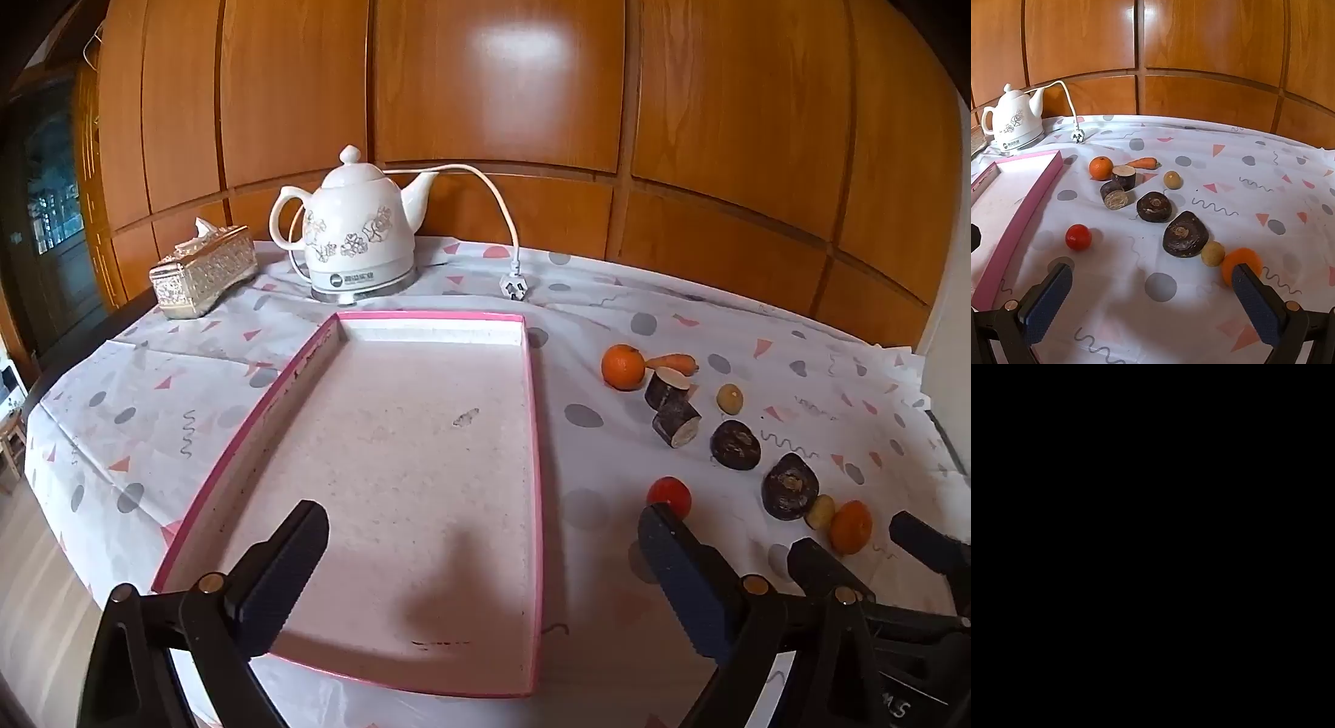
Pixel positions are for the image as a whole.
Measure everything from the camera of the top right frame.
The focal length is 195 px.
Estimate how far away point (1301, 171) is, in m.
0.335
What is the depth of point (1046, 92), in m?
0.472
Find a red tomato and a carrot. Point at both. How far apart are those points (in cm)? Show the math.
Red tomato: pixel (1078, 236), depth ~ 19.2 cm
Carrot: pixel (1144, 162), depth ~ 32.7 cm
Offset in the image plane ~ 12.5 cm
Depth offset = 32.7 - 19.2 = 13.5 cm
Distance = sqrt(offset in the image plane**2 + depth offset**2) = sqrt(12.5**2 + 13.5**2) = 18.4 cm
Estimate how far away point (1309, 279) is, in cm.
16.4
